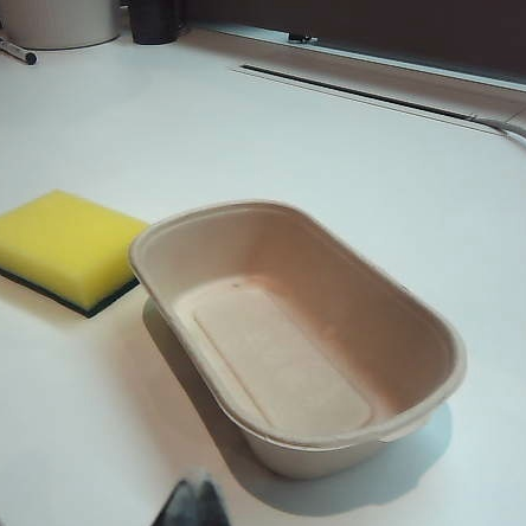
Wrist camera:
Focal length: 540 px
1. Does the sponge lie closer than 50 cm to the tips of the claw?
yes
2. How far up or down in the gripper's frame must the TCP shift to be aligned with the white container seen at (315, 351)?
down by 10.9 cm
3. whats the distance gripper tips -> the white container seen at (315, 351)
approximately 21.2 cm
